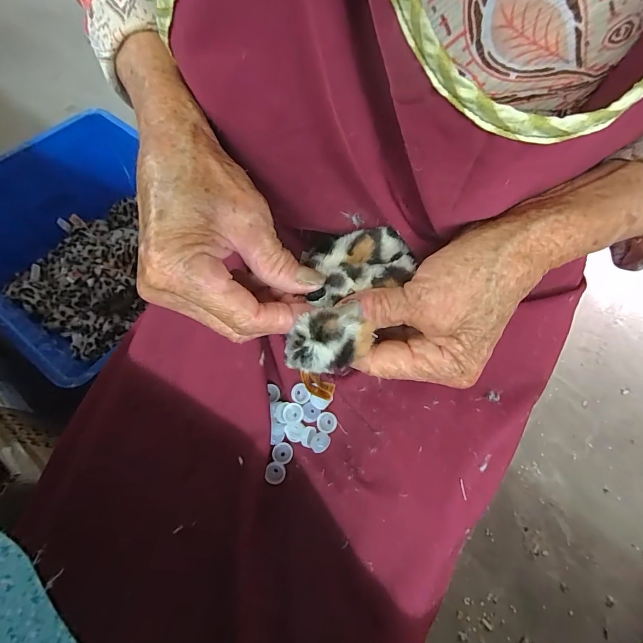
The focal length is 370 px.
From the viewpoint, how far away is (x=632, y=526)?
79.6 cm

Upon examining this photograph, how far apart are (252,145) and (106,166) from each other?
109.6 cm

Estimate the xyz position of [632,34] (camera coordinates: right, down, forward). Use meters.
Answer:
(0.106, -0.098, 0.119)

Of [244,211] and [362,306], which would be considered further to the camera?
[362,306]

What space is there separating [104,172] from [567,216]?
1220 millimetres

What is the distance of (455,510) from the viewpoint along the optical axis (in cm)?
23.7

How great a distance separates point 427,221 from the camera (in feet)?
0.69

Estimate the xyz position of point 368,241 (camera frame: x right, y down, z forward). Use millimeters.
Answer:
(28, -48, 218)

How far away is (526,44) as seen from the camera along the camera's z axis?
126 millimetres

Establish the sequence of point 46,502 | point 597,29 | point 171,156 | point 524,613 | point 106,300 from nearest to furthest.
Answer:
1. point 597,29
2. point 171,156
3. point 46,502
4. point 524,613
5. point 106,300

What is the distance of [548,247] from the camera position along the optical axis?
0.575ft

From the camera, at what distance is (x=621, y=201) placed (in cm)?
18.3

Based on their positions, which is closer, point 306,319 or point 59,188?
point 306,319

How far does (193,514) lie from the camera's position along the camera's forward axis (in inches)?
11.05

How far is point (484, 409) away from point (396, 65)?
0.726 feet

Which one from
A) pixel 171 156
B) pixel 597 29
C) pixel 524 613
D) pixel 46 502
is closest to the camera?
pixel 597 29

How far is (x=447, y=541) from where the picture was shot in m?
0.23

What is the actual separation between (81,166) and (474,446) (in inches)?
47.06

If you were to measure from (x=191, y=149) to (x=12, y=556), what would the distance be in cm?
17.4

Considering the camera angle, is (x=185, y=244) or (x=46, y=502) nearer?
(x=185, y=244)

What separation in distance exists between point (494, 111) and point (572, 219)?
0.10 meters

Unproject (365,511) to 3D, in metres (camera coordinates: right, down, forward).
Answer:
(0.030, 0.126, 0.247)

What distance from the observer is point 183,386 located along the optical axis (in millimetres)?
298
